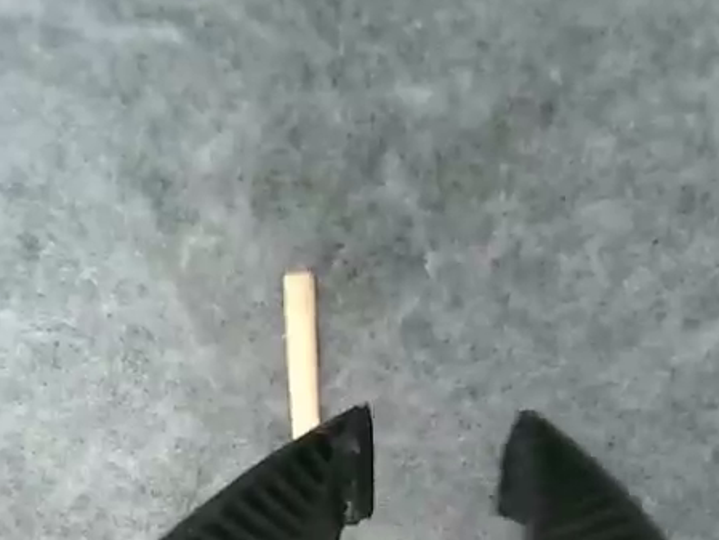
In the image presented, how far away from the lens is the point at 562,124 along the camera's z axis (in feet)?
0.43

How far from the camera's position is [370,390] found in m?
0.15

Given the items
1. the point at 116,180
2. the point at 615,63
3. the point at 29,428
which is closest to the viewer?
the point at 615,63

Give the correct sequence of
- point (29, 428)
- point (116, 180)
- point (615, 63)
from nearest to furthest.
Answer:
point (615, 63)
point (116, 180)
point (29, 428)

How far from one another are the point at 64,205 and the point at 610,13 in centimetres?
11.1

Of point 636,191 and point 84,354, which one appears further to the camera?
point 84,354

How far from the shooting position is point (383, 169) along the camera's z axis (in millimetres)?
140

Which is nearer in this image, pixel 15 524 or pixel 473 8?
pixel 473 8

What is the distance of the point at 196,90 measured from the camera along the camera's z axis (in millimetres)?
142

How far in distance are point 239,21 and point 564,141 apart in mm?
63

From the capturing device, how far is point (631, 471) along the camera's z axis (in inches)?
5.75

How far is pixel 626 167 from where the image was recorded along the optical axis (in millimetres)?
132

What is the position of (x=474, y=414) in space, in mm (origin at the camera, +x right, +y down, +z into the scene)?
(24, 30, 149)

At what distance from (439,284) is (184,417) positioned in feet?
0.21

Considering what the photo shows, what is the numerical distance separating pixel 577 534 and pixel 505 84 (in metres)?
0.08

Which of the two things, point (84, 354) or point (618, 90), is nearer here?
point (618, 90)

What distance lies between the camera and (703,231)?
0.432 ft

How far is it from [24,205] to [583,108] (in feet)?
0.37

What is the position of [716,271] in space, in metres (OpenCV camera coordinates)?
(0.068, 0.000, 0.133)

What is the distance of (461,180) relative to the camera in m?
0.14

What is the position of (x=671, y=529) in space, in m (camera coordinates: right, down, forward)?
(0.067, 0.056, 0.148)

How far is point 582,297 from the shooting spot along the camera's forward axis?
0.14 m
